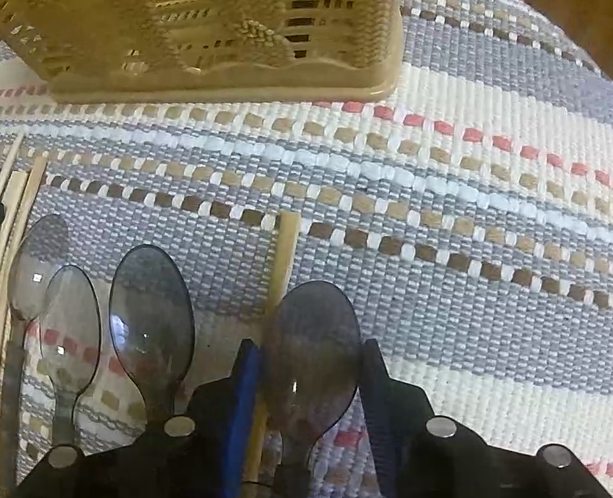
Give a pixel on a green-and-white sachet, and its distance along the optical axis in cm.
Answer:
I don't see any green-and-white sachet in this image.
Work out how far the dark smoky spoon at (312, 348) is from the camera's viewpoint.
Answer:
11.9 cm.
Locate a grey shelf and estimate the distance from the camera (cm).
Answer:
This image doesn't seem to have a grey shelf in it.
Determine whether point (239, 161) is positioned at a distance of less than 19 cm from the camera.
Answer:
Yes.
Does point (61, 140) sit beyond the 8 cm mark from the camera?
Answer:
Yes.
